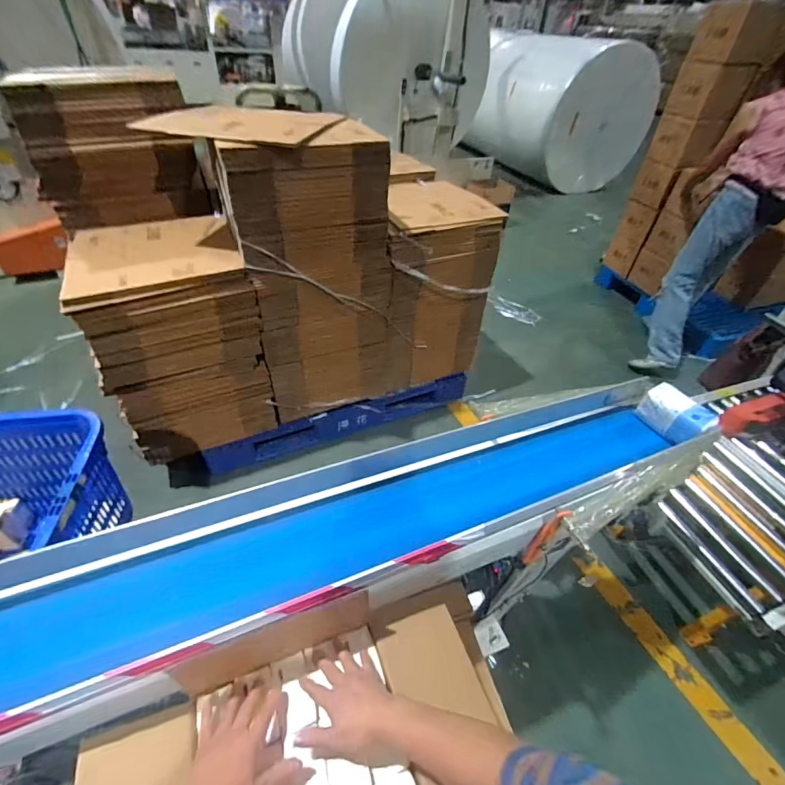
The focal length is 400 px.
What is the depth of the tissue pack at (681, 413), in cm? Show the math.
Opposite edges: (651, 388), (716, 431)
Real size ≈ 16.0 cm
Size in the image = √((716 - 651)² + (431 - 388)²) = 78 px
Distance from the camera = focal length · real size / size in the image = 400 · 16.0 / 78 = 82.1 cm
